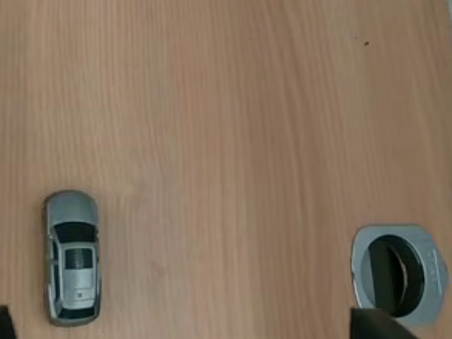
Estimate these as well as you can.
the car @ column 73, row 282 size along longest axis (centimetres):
6.9
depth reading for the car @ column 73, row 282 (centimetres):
29.2
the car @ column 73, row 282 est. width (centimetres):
2.5
